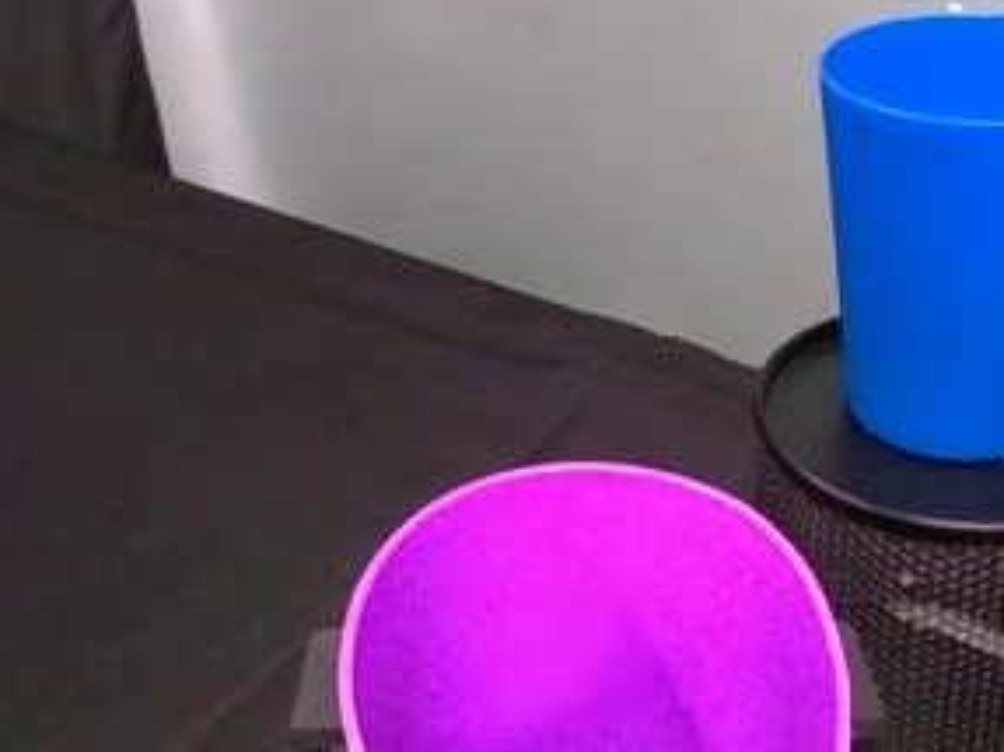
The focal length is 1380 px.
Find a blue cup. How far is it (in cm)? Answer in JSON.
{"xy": [981, 131], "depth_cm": 24.9}
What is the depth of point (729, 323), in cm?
87.8
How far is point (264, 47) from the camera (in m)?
1.045
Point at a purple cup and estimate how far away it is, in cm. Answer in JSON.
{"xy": [592, 659], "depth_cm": 16.8}
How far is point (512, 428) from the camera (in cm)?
47.3
